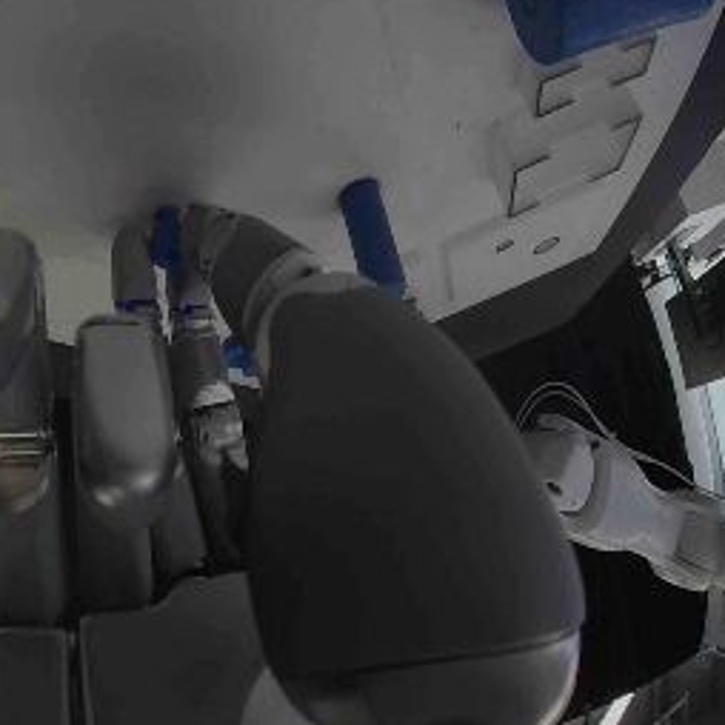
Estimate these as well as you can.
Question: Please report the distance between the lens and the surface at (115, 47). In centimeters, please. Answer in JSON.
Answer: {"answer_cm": 6.1}

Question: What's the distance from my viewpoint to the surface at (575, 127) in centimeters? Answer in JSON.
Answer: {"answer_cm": 14.2}

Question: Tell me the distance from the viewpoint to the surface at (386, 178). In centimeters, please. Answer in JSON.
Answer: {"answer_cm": 14.6}

